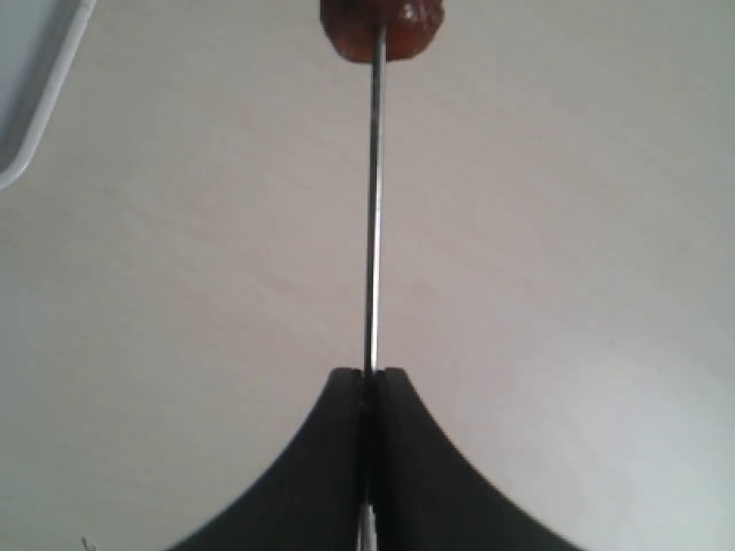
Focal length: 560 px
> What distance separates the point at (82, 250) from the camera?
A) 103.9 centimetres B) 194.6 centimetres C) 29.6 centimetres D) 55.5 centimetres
C)
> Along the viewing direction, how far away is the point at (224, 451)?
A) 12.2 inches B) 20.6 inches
A)
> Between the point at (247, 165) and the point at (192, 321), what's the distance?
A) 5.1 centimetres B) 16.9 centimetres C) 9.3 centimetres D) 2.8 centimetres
C)
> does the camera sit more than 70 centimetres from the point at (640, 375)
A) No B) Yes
A)
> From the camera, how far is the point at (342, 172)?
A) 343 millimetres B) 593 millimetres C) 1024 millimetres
A)
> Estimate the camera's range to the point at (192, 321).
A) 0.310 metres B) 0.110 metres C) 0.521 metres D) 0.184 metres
A)
